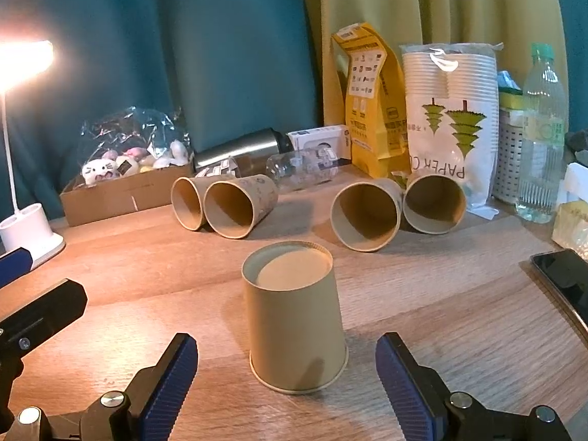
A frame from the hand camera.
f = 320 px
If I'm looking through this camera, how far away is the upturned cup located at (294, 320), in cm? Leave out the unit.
16.6
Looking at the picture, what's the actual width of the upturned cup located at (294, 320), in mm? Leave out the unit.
55
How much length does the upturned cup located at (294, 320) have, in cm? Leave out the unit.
9.7
